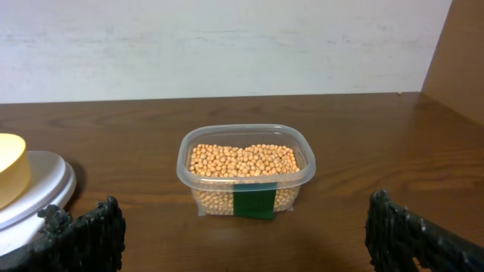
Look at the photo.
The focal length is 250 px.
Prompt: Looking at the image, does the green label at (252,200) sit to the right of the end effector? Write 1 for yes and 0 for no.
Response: 1

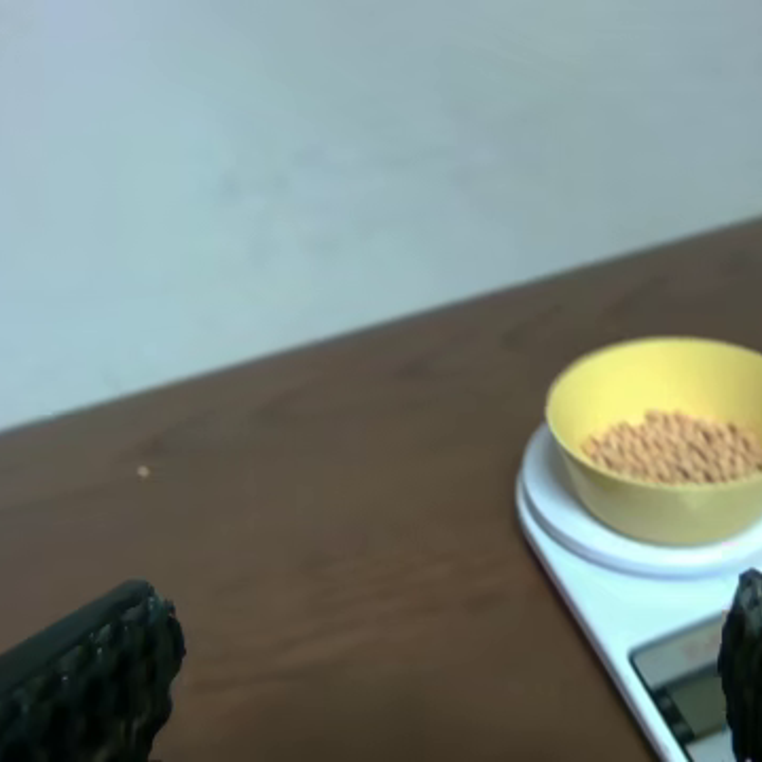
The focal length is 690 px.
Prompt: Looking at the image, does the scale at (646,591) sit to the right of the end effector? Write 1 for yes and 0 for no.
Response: 1

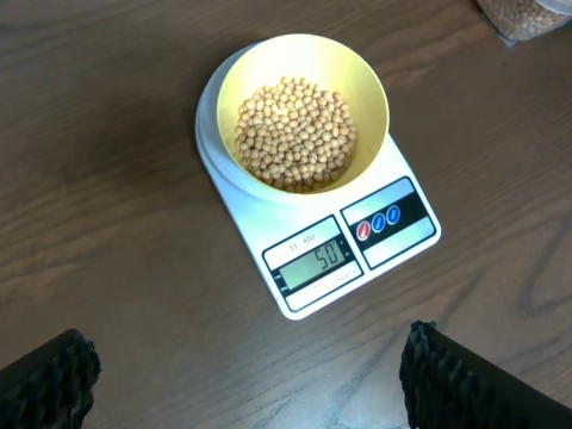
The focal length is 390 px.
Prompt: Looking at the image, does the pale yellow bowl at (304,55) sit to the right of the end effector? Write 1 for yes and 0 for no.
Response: 1

